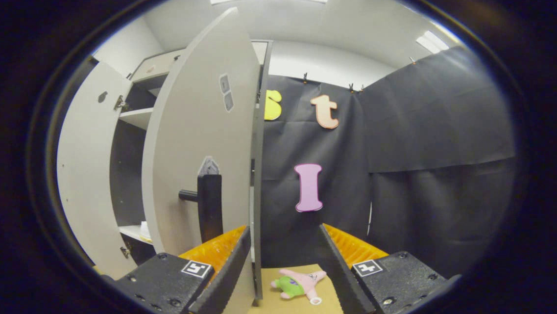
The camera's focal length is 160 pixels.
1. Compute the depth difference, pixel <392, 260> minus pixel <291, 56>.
-0.95 m
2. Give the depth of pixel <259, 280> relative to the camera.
0.31 m
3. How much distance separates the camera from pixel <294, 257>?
0.76 m
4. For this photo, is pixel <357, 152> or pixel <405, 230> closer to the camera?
pixel <405, 230>
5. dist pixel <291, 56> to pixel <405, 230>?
1.54 m
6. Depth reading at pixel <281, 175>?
0.82 m
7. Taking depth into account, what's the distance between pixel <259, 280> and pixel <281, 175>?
0.59 m
